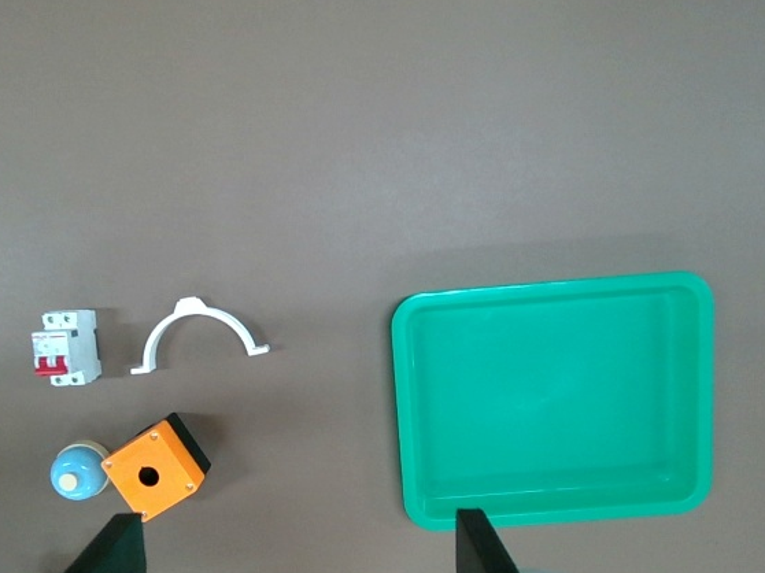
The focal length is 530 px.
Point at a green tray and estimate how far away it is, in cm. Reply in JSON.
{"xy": [555, 399], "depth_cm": 58.7}
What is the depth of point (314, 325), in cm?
58.2
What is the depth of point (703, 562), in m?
0.607
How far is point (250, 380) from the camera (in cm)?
59.3
